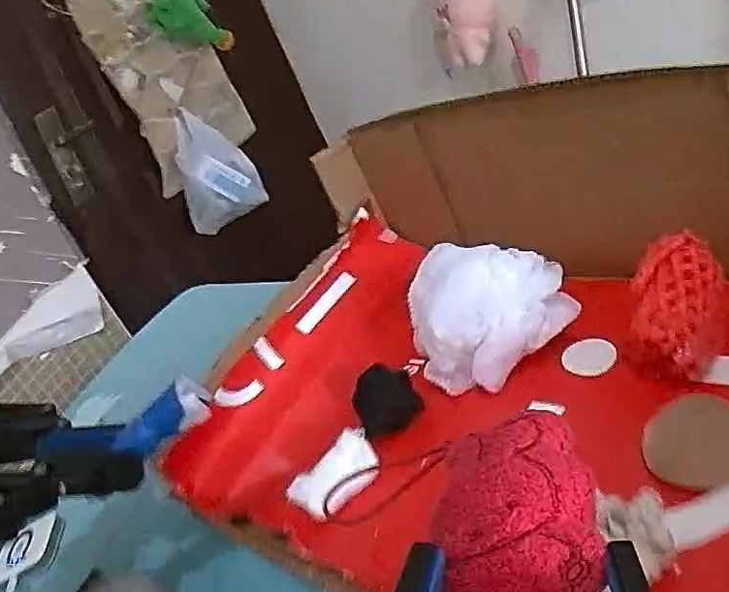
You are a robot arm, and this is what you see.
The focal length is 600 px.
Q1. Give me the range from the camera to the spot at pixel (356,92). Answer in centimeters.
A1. It's roughly 167cm from the lens.

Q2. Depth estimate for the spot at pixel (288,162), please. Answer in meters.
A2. About 1.77m from the camera.

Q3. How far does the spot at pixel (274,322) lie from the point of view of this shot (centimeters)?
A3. Depth: 42cm.

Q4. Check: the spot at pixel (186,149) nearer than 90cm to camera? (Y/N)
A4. N.

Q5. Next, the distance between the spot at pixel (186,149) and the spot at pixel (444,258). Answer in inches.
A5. Approximately 49in.

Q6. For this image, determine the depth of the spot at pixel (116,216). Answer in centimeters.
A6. It's 142cm away.

